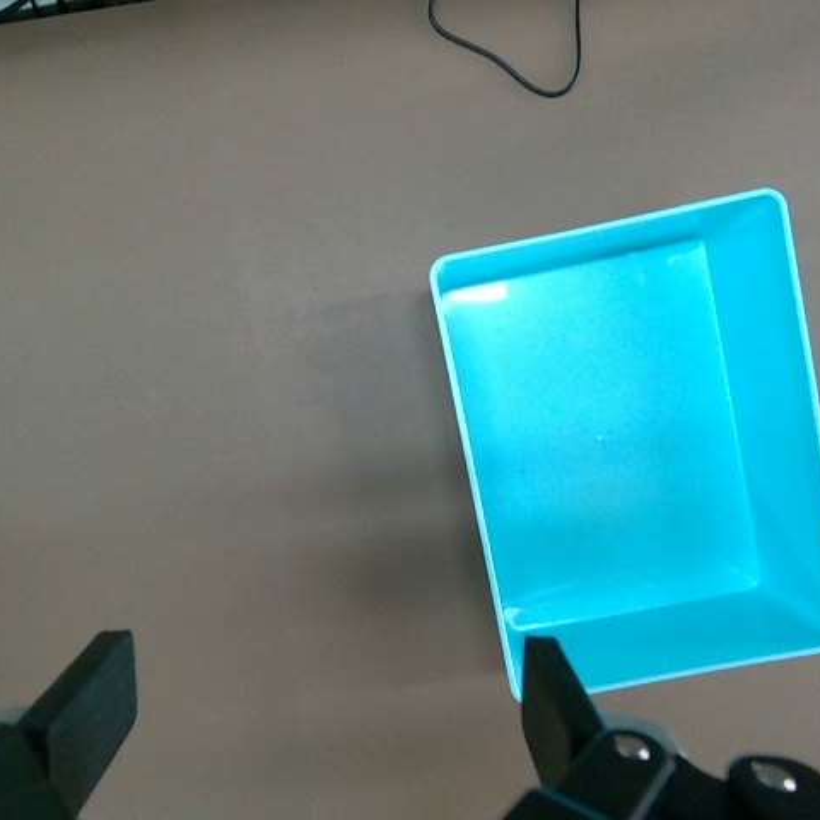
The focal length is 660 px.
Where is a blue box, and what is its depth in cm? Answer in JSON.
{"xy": [631, 366], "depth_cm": 54.2}
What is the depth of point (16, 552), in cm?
57.7
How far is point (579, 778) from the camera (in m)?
0.099
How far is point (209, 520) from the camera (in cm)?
56.8
